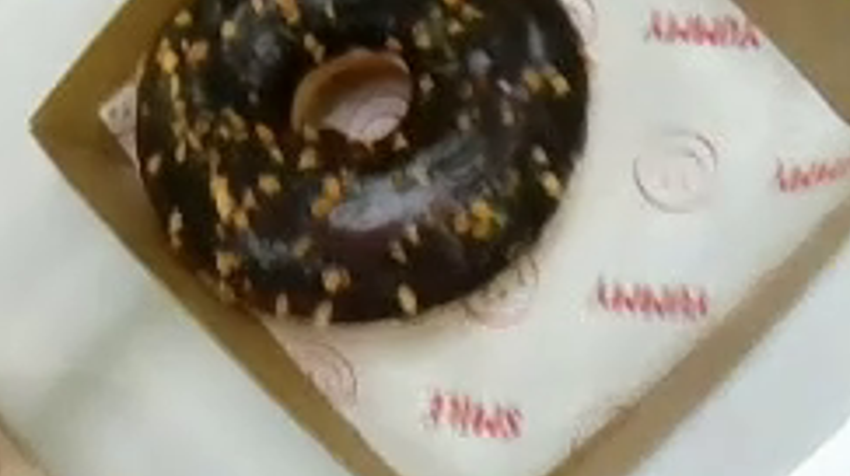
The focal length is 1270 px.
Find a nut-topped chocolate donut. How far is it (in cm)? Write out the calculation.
Position in the image: (309, 222)
Opposite edges: (138, 112), (585, 112)
Apparent span = 585 - 138 = 447 px
Actual span ~ 8.9 cm
Depth = focal length * actual span / apparent span = 1270 * 8.9 / 447 = 25.3 cm
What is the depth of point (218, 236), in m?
0.239
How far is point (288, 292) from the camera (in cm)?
23.8
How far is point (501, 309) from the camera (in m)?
0.255
